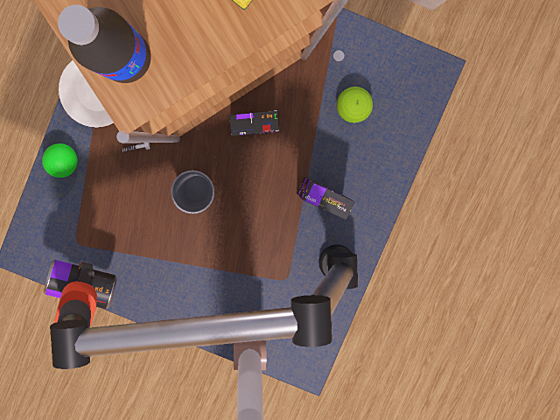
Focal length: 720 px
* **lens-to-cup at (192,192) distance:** 1.45 meters
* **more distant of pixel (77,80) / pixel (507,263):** pixel (507,263)
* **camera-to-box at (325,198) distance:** 1.29 meters
